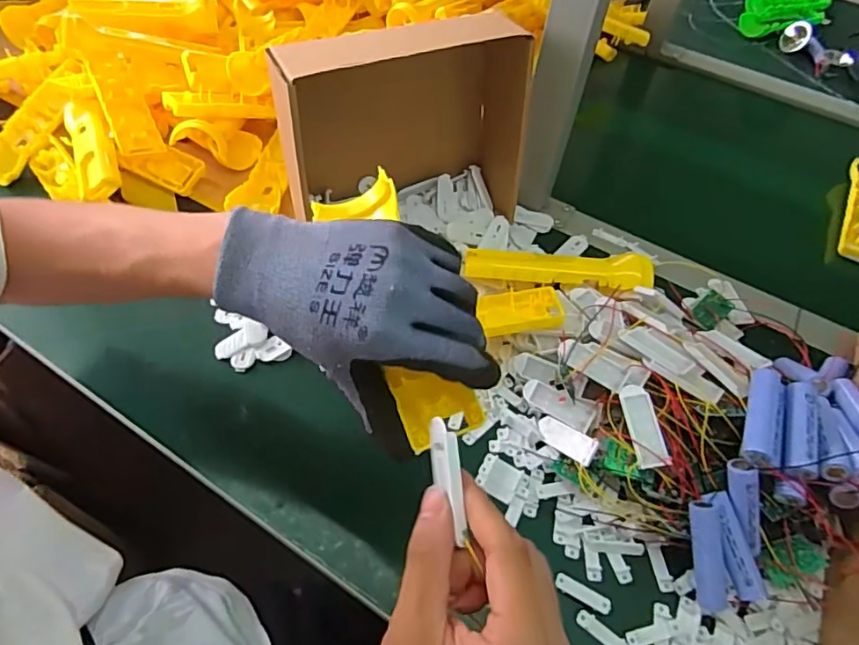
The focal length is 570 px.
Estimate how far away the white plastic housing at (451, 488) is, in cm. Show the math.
Edge pixels: (442, 419), (457, 546)
Real size: about 6.0 cm
Size in pixels = sqrt((457 - 442)^2 + (546 - 419)^2) = 128 px
Depth = focal length * real size / size in pixels = 570 * 6.0 / 128 = 26.7 cm
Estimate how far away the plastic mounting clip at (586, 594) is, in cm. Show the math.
Edge pixels: (555, 578), (610, 610)
Real size: about 4.4 cm
Size in pixels = sqrt((610 - 555)^2 + (610 - 578)^2) = 64 px
Depth = focal length * real size / size in pixels = 570 * 4.4 / 64 = 39.2 cm
